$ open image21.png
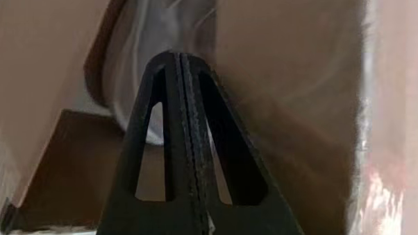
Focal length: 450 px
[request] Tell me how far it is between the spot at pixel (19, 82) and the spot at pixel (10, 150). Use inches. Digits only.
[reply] 1.4
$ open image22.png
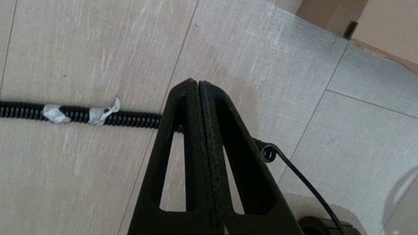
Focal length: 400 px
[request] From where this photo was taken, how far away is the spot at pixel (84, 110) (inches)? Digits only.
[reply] 19.2
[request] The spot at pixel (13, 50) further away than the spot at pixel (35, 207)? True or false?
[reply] False.
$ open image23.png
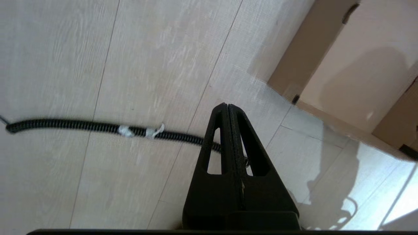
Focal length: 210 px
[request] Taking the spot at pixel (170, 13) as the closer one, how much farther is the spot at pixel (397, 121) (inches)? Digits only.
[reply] 3.6
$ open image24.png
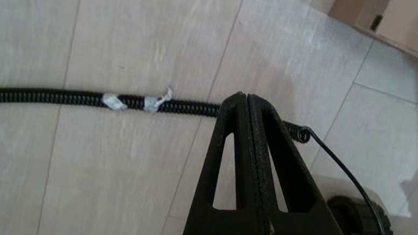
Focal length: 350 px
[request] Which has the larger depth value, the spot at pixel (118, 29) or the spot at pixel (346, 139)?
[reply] spot at pixel (346, 139)
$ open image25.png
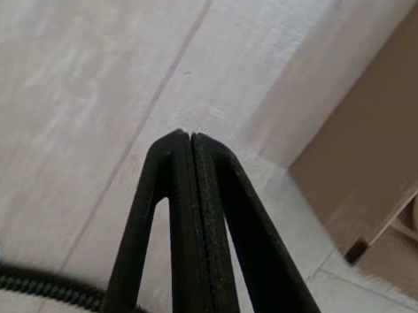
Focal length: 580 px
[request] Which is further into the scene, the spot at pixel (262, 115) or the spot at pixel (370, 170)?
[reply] spot at pixel (262, 115)
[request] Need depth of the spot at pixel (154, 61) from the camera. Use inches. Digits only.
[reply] 16.2
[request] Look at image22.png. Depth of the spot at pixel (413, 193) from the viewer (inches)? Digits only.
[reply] 25.0
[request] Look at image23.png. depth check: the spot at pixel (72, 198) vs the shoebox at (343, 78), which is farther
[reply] spot at pixel (72, 198)
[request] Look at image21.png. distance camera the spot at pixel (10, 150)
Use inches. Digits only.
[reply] 8.5
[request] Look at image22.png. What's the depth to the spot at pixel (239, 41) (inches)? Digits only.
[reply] 19.6
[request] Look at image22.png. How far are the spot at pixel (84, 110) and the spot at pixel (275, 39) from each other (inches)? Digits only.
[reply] 10.1
